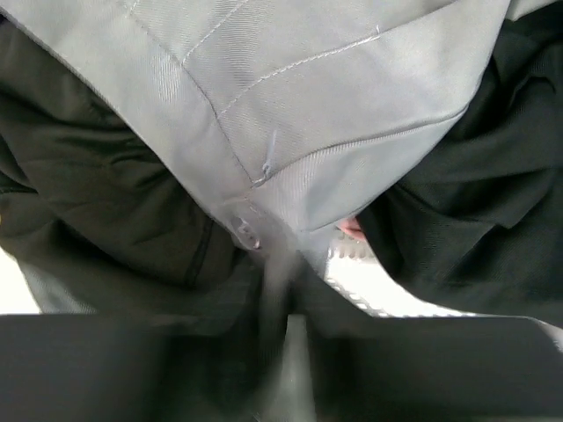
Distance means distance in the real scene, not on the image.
The distance of the spot at pixel x=504, y=220 from the spot at pixel x=85, y=141 is about 221 mm.
Seen from the camera, the spot at pixel x=141, y=106 lies at a depth of 168 mm.
In this image, the depth of the spot at pixel x=496, y=314 is roughly 202 mm.
In this image, the depth of the spot at pixel x=110, y=156 is roughly 177 mm.
